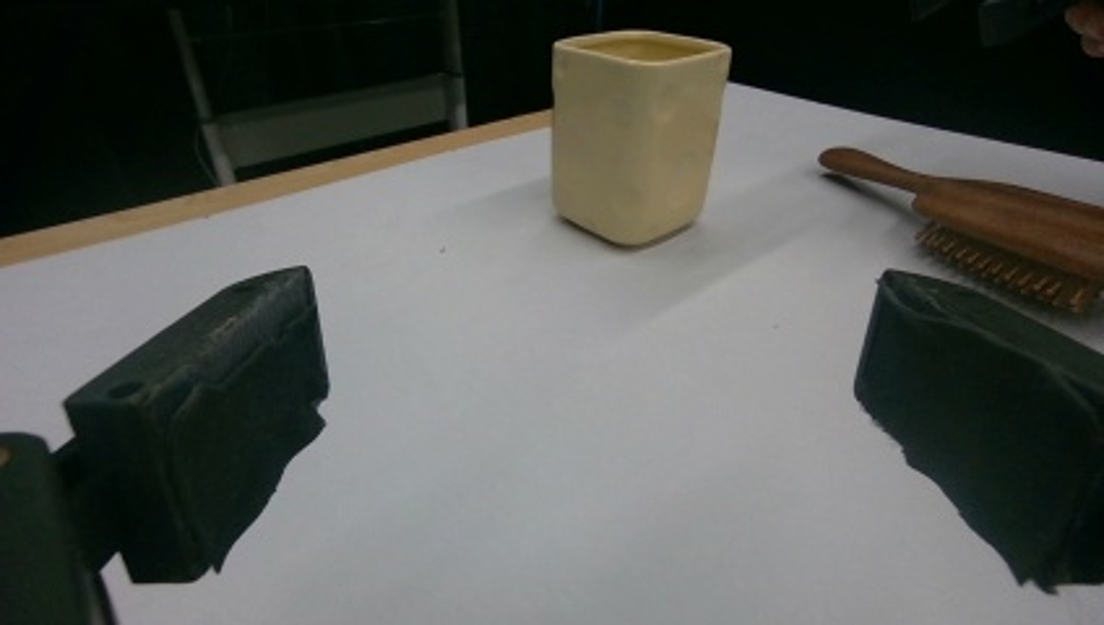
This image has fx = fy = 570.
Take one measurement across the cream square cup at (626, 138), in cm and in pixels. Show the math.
True span ~ 10.0 cm
Endpoints: (549, 135), (716, 142)
Span in the image = sqrt((716 - 549)**2 + (142 - 135)**2) = 167 px
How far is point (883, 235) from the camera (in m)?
0.375
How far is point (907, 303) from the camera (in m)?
0.078
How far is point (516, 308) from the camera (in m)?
0.300
